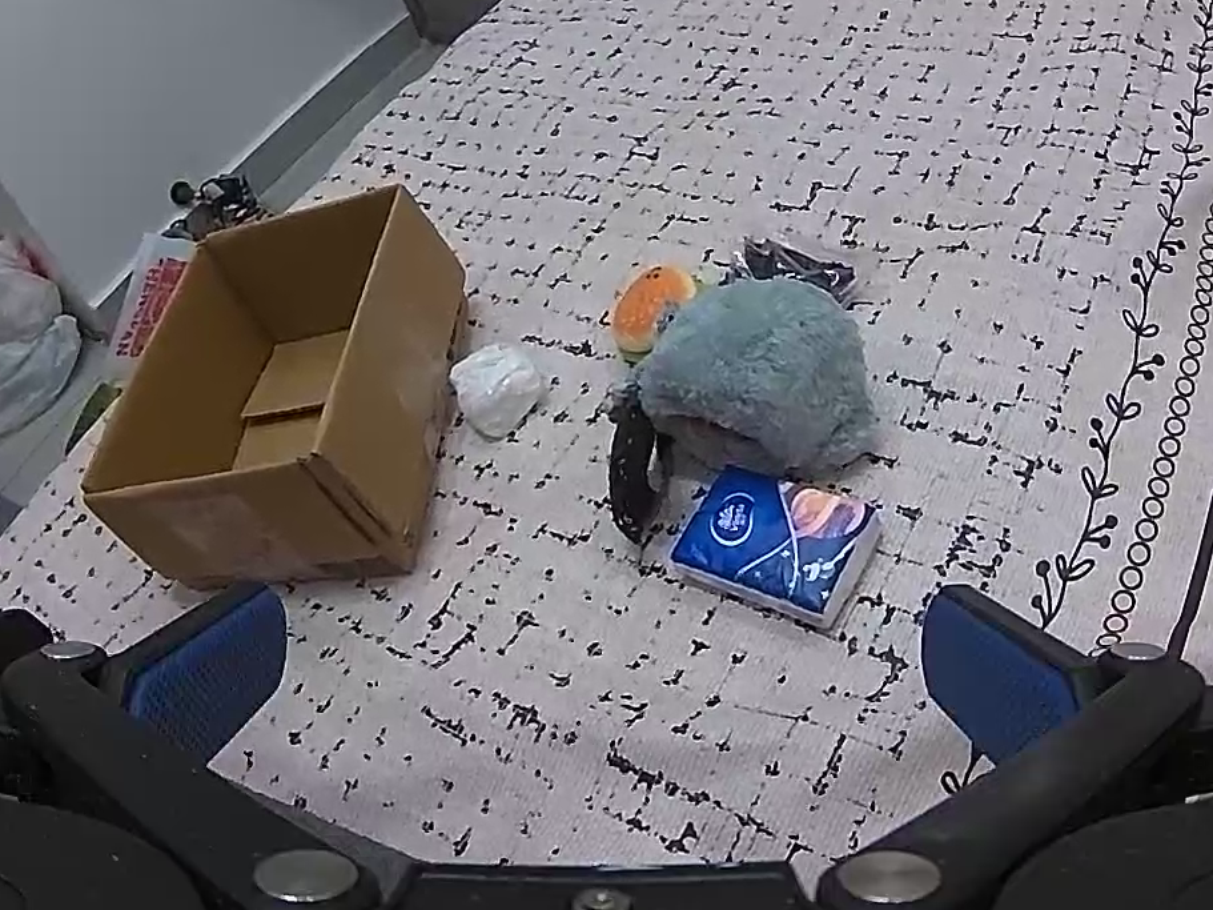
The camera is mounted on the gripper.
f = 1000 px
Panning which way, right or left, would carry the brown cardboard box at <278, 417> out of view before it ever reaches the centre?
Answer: Right
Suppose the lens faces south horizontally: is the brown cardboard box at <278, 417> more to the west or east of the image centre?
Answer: East
